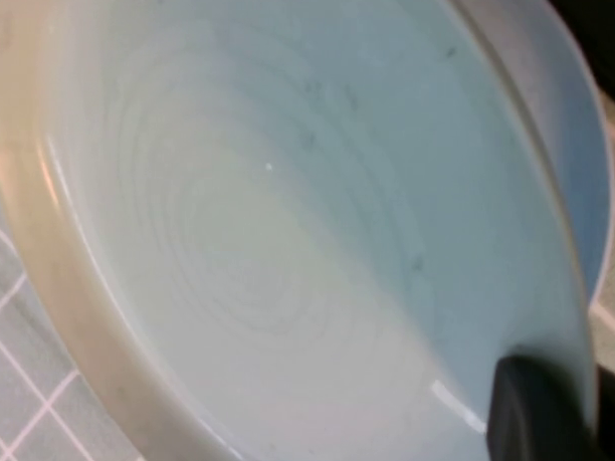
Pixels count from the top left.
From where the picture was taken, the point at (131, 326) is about 9.5 inches away.
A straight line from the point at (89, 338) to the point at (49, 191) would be 2.4 inches long.
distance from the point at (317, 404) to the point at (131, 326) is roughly 3.5 inches
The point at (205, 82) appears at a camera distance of 6.4 inches.
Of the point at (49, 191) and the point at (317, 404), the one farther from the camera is the point at (49, 191).
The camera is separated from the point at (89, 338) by 9.5 inches.
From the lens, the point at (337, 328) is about 6.8 inches away.
